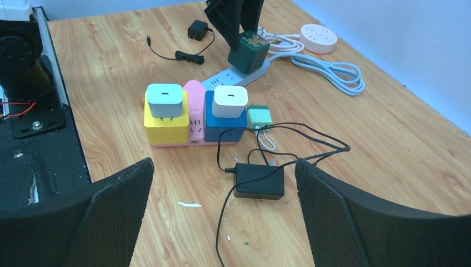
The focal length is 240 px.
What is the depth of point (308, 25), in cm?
66.1
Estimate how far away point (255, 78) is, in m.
0.521
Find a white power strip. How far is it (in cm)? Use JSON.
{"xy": [229, 77], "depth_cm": 48.2}
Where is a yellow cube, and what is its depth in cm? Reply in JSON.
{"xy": [167, 130], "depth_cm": 32.6}
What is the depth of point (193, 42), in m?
0.585
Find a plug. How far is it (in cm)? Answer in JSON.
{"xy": [198, 27], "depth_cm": 58.6}
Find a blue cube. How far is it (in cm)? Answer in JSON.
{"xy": [216, 124], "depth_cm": 33.1}
